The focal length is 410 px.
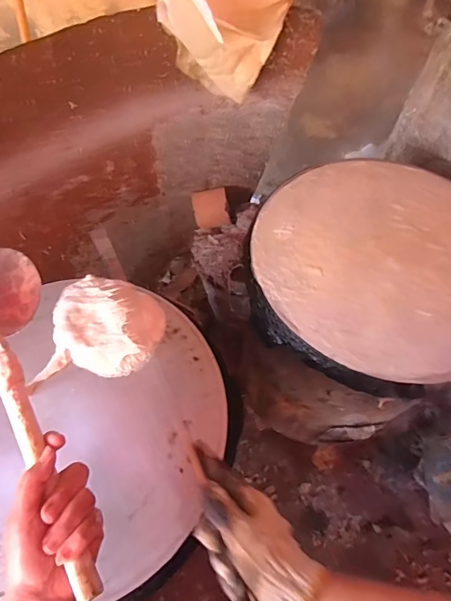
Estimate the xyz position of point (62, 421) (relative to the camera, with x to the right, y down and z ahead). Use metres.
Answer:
(-0.188, 0.139, 0.463)

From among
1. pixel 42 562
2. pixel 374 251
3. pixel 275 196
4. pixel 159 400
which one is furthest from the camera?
pixel 275 196

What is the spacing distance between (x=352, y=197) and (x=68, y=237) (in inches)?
23.96

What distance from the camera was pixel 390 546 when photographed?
1137 millimetres

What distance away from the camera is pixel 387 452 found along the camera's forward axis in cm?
122.1

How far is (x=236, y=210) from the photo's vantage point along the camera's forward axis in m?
1.133

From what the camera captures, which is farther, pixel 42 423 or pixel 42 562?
pixel 42 423

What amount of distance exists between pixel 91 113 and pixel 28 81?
126mm

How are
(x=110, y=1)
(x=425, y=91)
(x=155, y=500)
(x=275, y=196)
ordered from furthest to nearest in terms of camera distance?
(x=110, y=1) → (x=425, y=91) → (x=275, y=196) → (x=155, y=500)

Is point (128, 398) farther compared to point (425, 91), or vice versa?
point (425, 91)

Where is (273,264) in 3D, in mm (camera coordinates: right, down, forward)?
(68, -52, 575)

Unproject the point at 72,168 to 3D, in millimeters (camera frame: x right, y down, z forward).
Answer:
(-288, -248, 745)

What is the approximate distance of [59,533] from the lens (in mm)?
322

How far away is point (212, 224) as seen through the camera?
1.073m

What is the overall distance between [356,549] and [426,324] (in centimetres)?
91.8

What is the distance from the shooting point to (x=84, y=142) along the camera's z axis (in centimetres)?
71.5

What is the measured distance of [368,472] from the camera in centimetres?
120.4

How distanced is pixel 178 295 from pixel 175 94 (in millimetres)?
748

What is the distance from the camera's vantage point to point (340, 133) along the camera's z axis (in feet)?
4.300

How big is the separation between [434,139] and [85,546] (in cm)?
84.8

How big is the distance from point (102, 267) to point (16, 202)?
0.348 m

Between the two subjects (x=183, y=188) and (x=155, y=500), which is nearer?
(x=155, y=500)

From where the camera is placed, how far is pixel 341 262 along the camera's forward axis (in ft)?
1.861
